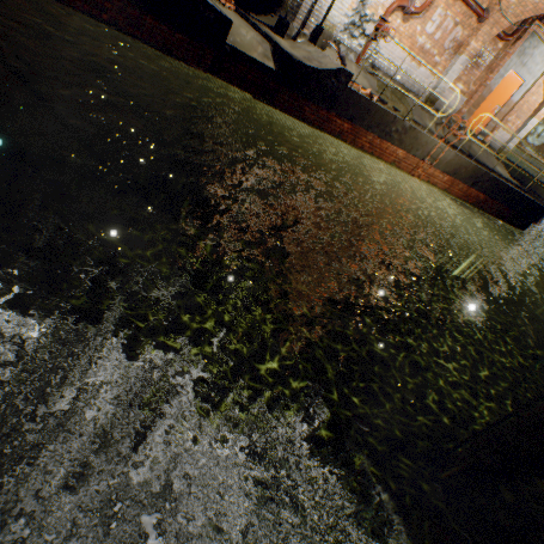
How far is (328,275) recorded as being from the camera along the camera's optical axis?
13.4m

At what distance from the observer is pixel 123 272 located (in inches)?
337

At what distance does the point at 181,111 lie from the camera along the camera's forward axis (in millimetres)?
9234

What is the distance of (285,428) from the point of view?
7766 mm

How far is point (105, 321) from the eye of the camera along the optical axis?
7250 millimetres

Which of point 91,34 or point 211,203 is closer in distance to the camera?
point 91,34

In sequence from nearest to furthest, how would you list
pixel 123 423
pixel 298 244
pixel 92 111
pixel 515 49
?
pixel 123 423 → pixel 92 111 → pixel 298 244 → pixel 515 49

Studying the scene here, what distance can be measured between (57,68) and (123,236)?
3.57 metres

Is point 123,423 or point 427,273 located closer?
point 123,423

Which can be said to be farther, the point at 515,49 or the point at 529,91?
the point at 529,91

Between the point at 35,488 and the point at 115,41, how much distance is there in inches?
319

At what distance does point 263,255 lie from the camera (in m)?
11.8

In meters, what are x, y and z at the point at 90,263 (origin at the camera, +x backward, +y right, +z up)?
(-8.20, -4.03, 0.16)

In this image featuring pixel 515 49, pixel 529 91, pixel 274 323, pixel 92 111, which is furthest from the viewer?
pixel 529 91

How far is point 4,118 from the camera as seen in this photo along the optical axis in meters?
7.96

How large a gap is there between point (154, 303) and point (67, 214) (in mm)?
2833

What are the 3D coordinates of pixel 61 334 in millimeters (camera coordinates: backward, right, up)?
(-6613, -3837, -1140)

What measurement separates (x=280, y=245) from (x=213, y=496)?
824cm

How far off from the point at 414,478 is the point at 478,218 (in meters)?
11.8

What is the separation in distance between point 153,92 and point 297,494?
28.8 ft

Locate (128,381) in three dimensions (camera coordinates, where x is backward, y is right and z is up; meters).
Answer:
(-6.51, -2.57, -1.97)

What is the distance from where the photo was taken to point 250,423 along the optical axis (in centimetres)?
742

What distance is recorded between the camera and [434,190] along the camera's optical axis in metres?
14.3
